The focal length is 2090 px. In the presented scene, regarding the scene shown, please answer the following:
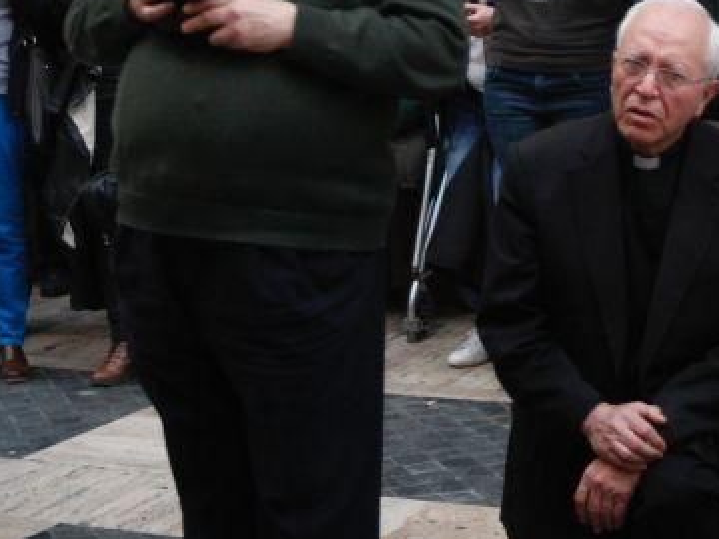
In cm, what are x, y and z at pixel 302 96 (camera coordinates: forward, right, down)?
(421, -11, -35)

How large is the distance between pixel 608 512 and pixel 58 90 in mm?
4430

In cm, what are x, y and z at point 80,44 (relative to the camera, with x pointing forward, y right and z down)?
(445, -58, -47)

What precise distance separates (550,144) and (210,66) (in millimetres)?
967

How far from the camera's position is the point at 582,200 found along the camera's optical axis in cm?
474

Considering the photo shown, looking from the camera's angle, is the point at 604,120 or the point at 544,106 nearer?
the point at 604,120

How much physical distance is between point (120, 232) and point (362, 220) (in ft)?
1.74

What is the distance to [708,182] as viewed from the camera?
4.70m

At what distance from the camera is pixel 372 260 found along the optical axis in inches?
174

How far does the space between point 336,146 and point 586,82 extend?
11.3ft

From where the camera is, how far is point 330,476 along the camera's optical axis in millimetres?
4380

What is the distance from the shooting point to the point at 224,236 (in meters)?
4.24

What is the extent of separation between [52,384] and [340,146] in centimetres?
423

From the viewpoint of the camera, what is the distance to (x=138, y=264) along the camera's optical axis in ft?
14.5

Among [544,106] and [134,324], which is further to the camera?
[544,106]

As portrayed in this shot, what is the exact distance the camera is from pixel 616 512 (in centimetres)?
457

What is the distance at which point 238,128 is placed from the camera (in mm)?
4194

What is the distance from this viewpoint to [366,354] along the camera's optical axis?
4.43 metres

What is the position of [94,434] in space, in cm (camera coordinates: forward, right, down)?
(742, -92, 58)

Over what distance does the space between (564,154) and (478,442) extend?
2.48 metres

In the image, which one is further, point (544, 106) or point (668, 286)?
point (544, 106)
